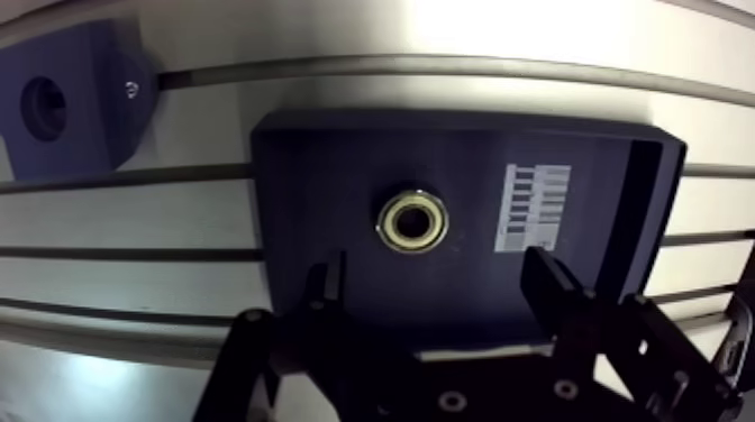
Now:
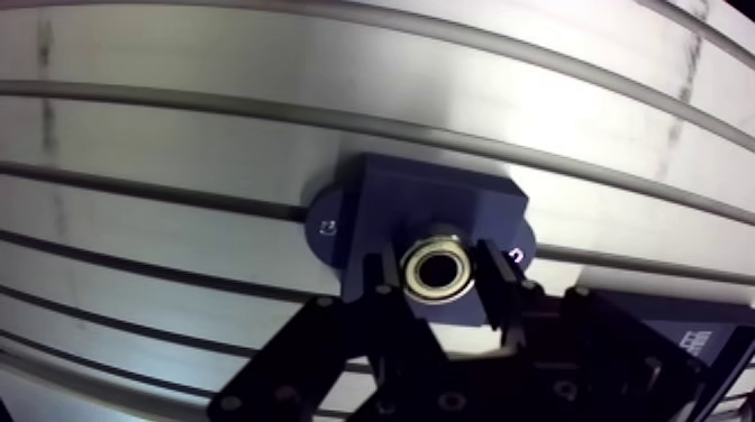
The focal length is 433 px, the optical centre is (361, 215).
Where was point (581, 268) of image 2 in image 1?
[238, 89]
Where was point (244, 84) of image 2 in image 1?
out of view
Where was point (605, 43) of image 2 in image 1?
out of view
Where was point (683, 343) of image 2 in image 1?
[514, 188]
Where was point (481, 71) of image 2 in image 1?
out of view
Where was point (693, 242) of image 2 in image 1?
[427, 17]
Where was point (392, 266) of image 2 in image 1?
on the gripper
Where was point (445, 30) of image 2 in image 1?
out of view
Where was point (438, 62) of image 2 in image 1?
out of view
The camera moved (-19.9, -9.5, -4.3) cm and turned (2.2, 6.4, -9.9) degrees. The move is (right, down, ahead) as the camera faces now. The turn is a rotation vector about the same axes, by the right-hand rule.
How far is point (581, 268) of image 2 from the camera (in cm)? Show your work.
Match in image 1: (238, 89)
Lens distortion: too large to triangulate
Depth by eye ≈ 23.0 cm
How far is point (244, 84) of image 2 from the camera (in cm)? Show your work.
Match in image 1: out of view, so can't triangulate
Depth by eye ≈ 18.4 cm
